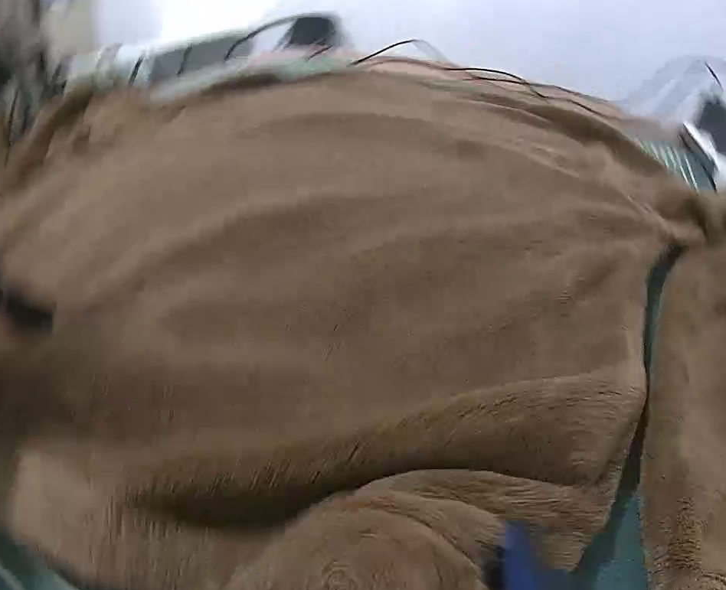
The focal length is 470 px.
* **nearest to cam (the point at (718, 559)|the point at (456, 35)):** point at (718, 559)
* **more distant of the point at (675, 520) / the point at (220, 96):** point at (220, 96)
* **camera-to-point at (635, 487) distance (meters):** 0.142
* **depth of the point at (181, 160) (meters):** 0.350
